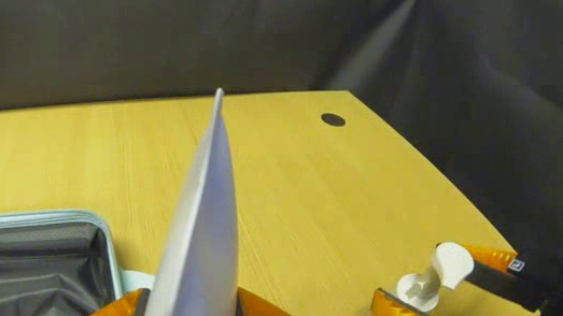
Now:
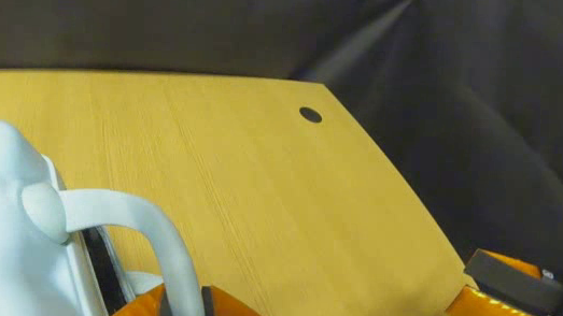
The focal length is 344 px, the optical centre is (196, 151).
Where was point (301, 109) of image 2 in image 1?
[324, 115]
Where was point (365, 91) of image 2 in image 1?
[396, 92]
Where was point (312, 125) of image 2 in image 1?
[335, 129]
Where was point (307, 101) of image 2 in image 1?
[330, 108]
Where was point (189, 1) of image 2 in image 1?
[194, 25]
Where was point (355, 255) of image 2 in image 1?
[389, 250]
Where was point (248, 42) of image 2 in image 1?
[261, 57]
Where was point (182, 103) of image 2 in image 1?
[203, 122]
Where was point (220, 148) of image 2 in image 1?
[240, 158]
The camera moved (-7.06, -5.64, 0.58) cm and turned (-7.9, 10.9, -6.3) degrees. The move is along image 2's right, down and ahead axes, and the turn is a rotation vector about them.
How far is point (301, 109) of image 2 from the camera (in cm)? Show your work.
Match in image 1: (324, 115)
Lens distortion: too large to triangulate
Depth ≈ 70.8 cm
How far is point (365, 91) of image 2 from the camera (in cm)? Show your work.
Match in image 1: (396, 92)
Lens distortion: too large to triangulate
Depth ≈ 79.9 cm
